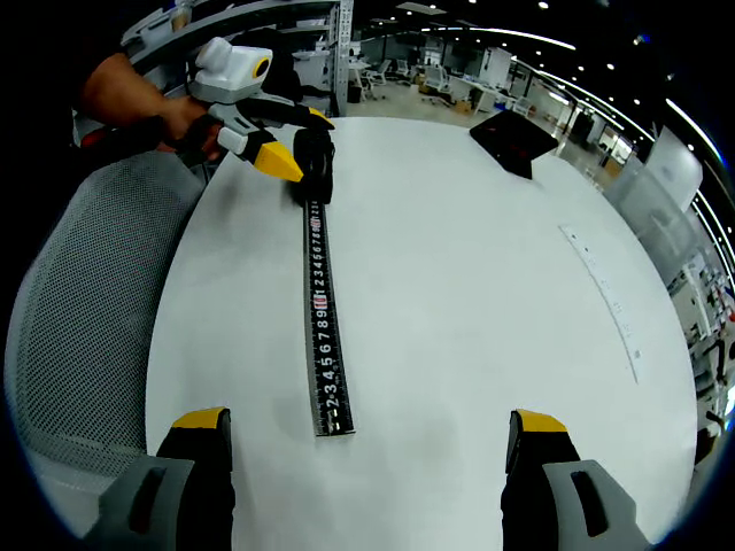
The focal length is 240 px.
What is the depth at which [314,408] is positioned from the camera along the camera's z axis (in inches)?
5.93

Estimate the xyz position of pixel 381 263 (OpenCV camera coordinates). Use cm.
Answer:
(1.1, -2.8, 23.0)

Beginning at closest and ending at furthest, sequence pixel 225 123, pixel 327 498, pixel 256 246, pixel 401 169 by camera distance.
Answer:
pixel 327 498 → pixel 225 123 → pixel 256 246 → pixel 401 169

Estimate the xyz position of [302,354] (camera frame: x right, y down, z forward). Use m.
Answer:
(-0.052, 0.047, 0.177)

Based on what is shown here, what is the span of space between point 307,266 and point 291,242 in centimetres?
4.5

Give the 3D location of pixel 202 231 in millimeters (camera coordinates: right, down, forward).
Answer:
(-210, -77, 247)

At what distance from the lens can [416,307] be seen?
207mm

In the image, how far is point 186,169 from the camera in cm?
28.7

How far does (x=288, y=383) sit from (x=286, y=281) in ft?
0.303

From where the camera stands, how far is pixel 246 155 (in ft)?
0.546

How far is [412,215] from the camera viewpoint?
0.273 metres

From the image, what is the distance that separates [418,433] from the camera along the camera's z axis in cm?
15.1

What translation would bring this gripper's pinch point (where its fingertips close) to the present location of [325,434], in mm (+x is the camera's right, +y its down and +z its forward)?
(-33, 30, 11)

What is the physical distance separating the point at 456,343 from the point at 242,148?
0.812 feet

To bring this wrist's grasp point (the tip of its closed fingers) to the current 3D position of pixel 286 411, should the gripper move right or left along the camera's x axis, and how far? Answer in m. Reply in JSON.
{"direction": "left", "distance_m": 0.064}

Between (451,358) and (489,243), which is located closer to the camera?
(451,358)

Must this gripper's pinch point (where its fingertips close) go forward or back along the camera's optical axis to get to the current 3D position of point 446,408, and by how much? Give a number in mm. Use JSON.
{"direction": "forward", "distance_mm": 36}

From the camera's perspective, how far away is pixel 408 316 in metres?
0.201

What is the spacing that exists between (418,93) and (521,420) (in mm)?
5042

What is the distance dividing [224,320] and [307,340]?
81 millimetres

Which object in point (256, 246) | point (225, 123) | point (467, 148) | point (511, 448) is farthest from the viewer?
point (467, 148)

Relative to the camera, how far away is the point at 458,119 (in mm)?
2631

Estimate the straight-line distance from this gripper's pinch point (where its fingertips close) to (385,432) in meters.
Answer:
0.044

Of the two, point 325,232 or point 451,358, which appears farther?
point 325,232

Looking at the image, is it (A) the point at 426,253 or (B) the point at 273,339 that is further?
(A) the point at 426,253

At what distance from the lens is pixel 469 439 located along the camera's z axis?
148 mm

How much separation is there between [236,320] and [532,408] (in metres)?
0.270
